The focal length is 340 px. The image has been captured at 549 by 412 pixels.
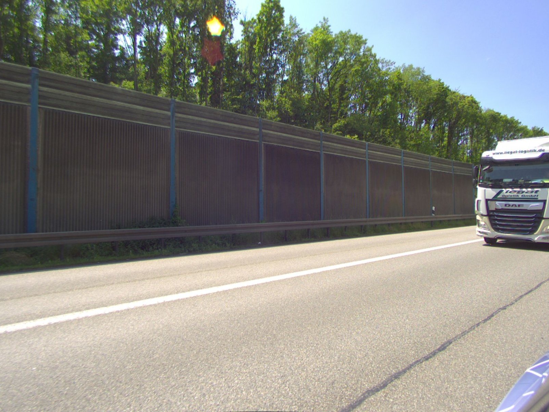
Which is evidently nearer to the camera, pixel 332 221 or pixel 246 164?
pixel 246 164

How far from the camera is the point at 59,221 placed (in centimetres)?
931

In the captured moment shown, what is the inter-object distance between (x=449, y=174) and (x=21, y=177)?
2706 centimetres

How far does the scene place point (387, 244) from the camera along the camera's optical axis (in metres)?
12.3

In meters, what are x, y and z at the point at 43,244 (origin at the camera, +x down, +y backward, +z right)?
(0.88, -7.95, -5.51)

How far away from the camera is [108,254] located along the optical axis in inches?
371

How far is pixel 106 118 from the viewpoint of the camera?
10253 millimetres

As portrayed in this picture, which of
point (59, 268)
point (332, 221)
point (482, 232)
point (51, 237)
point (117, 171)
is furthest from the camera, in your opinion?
point (332, 221)

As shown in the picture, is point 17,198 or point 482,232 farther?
point 482,232

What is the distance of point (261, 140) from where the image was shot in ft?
47.3

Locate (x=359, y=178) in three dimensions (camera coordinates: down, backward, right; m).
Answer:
(-1.46, -19.03, 4.67)

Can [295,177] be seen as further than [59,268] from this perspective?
Yes

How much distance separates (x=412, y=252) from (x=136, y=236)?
26.5ft

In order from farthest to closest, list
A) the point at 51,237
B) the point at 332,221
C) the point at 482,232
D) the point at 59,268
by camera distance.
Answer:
1. the point at 332,221
2. the point at 482,232
3. the point at 51,237
4. the point at 59,268

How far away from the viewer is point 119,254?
30.4ft

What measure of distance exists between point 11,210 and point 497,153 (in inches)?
609

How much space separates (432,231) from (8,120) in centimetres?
1844

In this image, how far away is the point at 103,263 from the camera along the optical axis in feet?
26.4

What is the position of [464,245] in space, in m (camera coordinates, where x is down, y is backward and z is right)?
(1.33, -12.11, 6.60)

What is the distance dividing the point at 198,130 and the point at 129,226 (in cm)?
418

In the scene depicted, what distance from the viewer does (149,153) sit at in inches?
438

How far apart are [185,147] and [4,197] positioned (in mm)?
5423

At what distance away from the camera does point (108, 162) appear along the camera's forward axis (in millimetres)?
10231
